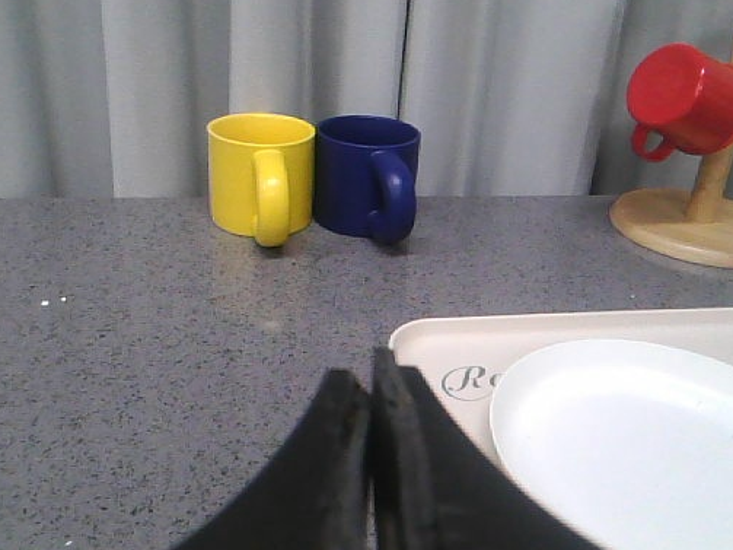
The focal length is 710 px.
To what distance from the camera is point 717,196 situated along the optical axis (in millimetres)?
627

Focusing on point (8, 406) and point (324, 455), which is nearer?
point (324, 455)

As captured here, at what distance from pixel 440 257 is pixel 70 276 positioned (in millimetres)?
279

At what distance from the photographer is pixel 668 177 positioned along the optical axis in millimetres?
727

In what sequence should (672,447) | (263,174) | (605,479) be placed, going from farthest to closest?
1. (263,174)
2. (672,447)
3. (605,479)

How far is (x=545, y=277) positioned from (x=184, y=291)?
0.895 ft

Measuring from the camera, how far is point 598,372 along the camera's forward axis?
433 millimetres

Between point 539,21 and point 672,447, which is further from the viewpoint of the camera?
point 539,21

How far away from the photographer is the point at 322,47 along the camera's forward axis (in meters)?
0.633

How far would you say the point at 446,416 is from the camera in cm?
10.0

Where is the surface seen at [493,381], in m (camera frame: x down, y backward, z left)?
(0.064, -0.431, -0.076)

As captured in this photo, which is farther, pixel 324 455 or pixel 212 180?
pixel 212 180

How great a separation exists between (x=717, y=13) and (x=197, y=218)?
0.504 metres

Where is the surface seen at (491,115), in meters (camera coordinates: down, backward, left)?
(-0.151, -0.673, -0.119)

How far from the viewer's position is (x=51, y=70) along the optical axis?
62.0cm

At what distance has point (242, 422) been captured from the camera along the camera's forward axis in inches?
15.24

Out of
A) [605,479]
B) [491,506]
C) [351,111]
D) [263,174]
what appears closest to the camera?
[491,506]

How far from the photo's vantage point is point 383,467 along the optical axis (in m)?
0.105

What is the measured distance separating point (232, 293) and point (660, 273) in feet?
1.104

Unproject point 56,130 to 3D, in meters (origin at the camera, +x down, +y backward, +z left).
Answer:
(-0.130, -0.644, 0.279)

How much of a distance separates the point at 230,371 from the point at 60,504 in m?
0.121

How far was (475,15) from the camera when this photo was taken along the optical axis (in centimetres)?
62.3

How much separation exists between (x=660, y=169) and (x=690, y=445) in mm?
409
